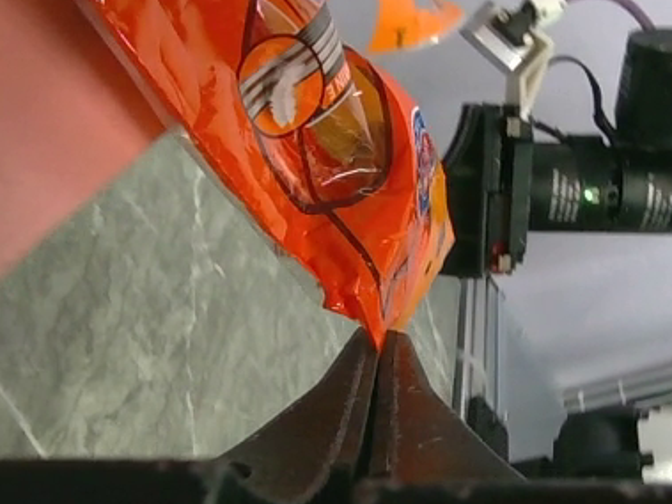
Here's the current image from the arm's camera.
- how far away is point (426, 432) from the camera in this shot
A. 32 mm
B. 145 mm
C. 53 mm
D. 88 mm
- D
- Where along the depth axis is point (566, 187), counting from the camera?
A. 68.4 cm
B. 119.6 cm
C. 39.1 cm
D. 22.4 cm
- C
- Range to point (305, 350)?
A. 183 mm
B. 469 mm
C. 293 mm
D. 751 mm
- B
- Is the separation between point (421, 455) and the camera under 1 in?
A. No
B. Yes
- A
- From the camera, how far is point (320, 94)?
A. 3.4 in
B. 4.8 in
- B
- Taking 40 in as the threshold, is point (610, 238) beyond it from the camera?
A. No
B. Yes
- A
